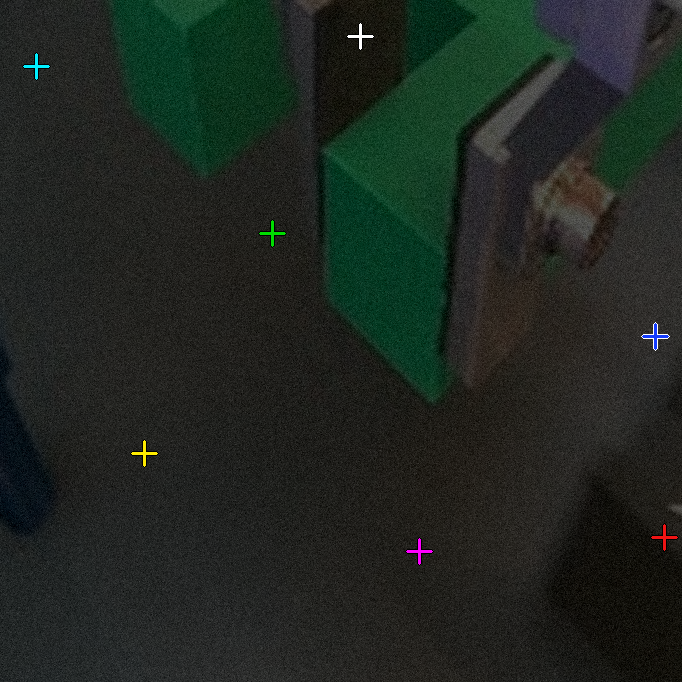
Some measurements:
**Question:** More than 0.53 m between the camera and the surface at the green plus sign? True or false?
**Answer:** false

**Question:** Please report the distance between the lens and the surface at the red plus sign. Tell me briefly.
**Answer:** 0.155 m, roughly.

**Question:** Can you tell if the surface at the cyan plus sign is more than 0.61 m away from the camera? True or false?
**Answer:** false

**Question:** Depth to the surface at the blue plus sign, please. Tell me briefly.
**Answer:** It's 0.240 m away.

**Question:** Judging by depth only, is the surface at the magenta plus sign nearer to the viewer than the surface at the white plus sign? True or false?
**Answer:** false

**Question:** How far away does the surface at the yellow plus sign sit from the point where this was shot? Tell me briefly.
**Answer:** It's 0.218 m away.

